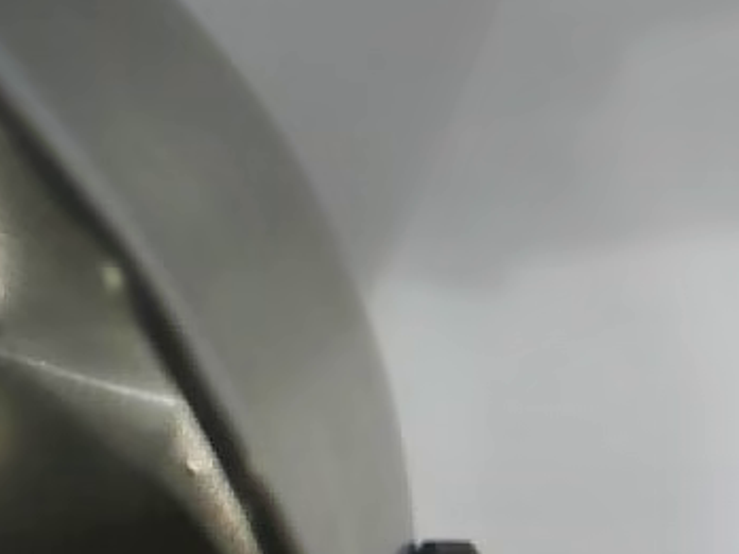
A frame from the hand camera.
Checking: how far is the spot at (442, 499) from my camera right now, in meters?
Around 0.18 meters
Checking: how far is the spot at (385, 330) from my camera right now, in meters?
Around 0.18 meters
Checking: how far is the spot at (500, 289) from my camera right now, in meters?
Around 0.18 meters
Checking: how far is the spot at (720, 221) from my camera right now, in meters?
Around 0.16 meters
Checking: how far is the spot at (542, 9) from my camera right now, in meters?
Around 0.17 meters
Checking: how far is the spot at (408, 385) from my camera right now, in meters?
Around 0.18 meters
